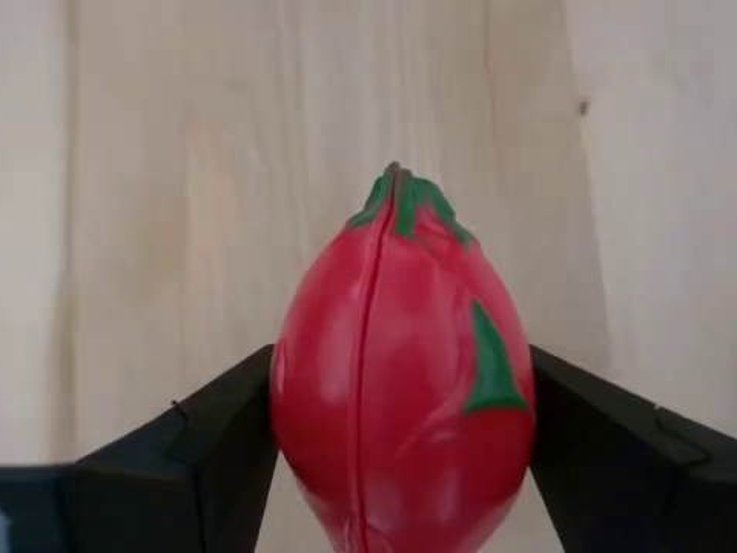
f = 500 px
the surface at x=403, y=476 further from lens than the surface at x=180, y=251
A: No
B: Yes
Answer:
A: No
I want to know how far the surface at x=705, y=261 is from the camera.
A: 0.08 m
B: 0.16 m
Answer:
B: 0.16 m
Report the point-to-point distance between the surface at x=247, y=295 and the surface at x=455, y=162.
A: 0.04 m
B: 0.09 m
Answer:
B: 0.09 m
